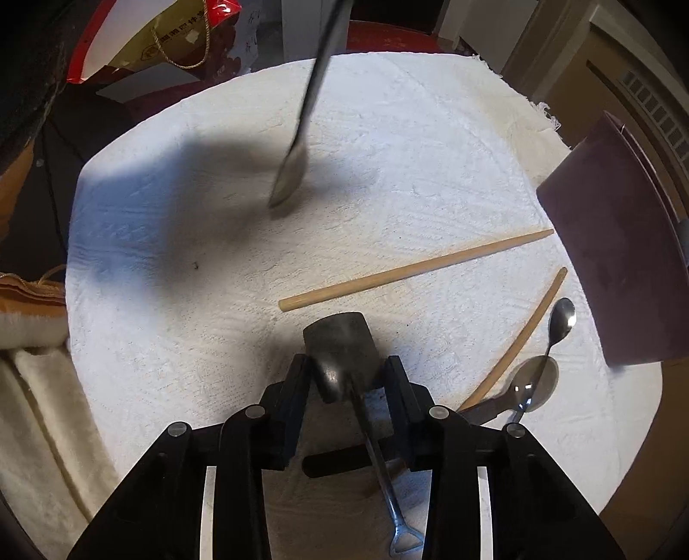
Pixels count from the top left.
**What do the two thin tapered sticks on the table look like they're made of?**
They look like they're made of wood.

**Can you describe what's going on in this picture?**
A black two-fingered gripper is over a table covered with a white textured cloth, with a shovel-shaped metal utensil at its fingertips. Spoons and wooden sticks lie around on the cloth, and a dark purple container stands on the right. A red and gold bag with a cord handle is visible in the background.

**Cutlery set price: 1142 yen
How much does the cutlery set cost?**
The cutlery set costs 1142 yen.

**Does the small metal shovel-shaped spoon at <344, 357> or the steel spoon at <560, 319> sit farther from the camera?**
The steel spoon.

